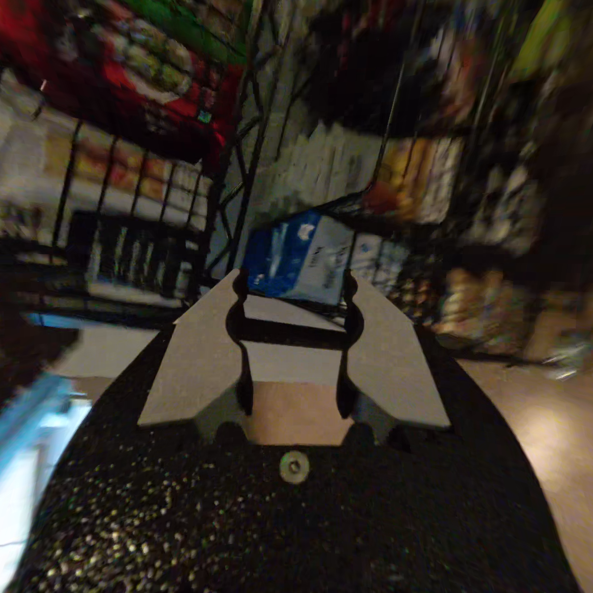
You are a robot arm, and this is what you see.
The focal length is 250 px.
Camera-to-surface at x=541, y=178 range? Use a full sentence. Relative to the camera, the surface at x=541, y=178 sits at a depth of 18.3 inches.
Camera-to-surface at x=283, y=225 range? Use a full sentence. Relative to the camera, the surface at x=283, y=225 sits at a depth of 17.7 inches.
Camera-to-surface at x=387, y=33 range? Use a full sentence. Relative to the camera, the surface at x=387, y=33 sits at a depth of 16.3 inches.
Camera-to-surface at x=588, y=42 range? Use a full sentence. Relative to the camera, the surface at x=588, y=42 sits at a depth of 19.0 inches.
Camera-to-surface at x=240, y=241 range? Use a full sentence. Relative to the camera, the surface at x=240, y=241 sits at a depth of 26.9 inches.
Camera-to-surface at x=288, y=119 range? Use a full sentence. Relative to the camera, the surface at x=288, y=119 sits at a depth of 25.2 inches.
How far from the camera would you say the surface at x=565, y=413 is? Use a full sentence. The surface at x=565, y=413 is at a depth of 28.0 inches.
